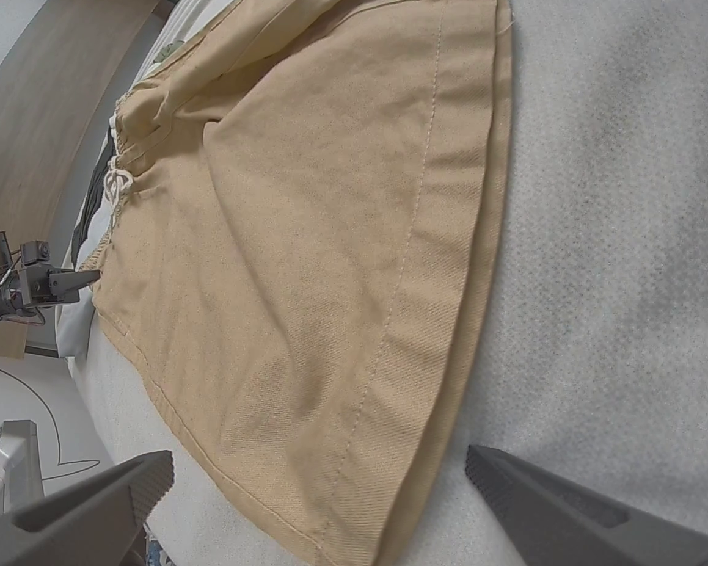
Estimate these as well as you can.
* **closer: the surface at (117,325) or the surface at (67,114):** the surface at (117,325)
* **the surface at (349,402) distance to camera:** 9.0 cm
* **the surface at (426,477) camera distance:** 7.4 cm
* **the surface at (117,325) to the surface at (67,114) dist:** 100.2 cm
